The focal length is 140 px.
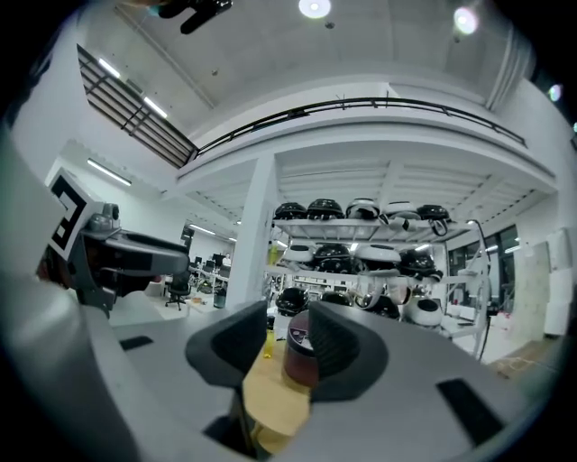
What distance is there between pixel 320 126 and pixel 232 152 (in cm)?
128.9

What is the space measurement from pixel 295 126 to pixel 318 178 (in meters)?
0.915

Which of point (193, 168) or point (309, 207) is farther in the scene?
point (193, 168)

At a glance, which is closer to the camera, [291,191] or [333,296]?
[333,296]

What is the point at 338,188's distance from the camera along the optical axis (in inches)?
86.04

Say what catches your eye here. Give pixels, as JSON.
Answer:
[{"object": "cooker", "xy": [295, 349]}]

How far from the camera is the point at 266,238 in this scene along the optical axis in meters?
1.224

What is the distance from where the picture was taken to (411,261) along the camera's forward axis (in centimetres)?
78.7

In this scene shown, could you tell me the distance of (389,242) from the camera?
4.374 ft

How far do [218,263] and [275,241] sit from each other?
4.930m

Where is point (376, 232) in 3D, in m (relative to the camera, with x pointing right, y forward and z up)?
(0.798, 1.133, 0.008)

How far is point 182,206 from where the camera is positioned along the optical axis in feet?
11.387

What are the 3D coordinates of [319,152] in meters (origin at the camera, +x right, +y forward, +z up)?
(0.311, 1.285, 0.849)

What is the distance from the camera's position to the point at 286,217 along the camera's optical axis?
119.1 centimetres

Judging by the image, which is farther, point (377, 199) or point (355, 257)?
point (377, 199)

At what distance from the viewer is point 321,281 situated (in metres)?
5.217

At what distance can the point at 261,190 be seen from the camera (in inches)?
50.23

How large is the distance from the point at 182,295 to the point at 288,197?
3.586m
